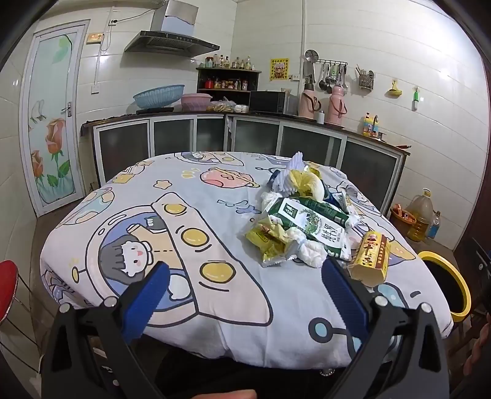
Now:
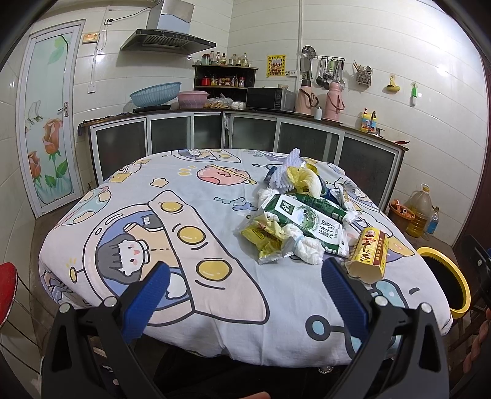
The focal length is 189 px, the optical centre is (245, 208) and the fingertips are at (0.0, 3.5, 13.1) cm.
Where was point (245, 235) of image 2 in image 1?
[249, 237]
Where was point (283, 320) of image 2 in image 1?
[286, 322]
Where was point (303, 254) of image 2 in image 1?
[306, 257]
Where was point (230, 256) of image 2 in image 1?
[234, 258]
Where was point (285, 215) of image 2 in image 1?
[288, 219]
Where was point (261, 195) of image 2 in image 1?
[264, 198]
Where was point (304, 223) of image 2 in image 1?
[307, 227]
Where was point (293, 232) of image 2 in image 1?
[296, 236]
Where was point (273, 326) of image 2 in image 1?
[276, 328]
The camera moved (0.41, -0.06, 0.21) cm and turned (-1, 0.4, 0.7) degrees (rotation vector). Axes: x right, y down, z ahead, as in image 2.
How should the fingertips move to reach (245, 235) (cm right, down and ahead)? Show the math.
Match in image 1: (249, 237)
Lens distortion: small
Corrected for the turn = (249, 237) rotated by (1, -0.4, -0.7) degrees = (248, 234)
Disparity in x = 248 − 245 = 3 px, too small to triangulate
Depth by eye ≈ 28.9 cm
Right of the camera = (x − centre x) × depth / focal length = (245 − 245) × 28.9 / 189 = 0.0 cm
Down from the camera = (y − centre y) × depth / focal length = (235 − 208) × 28.9 / 189 = 4.1 cm
From the fingertips = (right, down, depth) − fingertips = (0.0, 4.1, 28.9) − (0.0, 3.5, 13.1) = (0.0, 0.6, 15.8) cm
If I closed now, would that point be between the fingertips? no
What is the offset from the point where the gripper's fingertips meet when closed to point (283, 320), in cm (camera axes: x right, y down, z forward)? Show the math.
Match in image 1: (286, 322)
Lens distortion: too large to triangulate
Depth by eye ≈ 17.8 cm
Right of the camera ≈ 4.2 cm
Down from the camera ≈ 12.2 cm
From the fingertips = (right, down, depth) − fingertips = (4.2, 12.2, 17.8) − (0.0, 3.5, 13.1) = (4.2, 8.7, 4.7) cm
If I closed now, would that point be between the fingertips? no
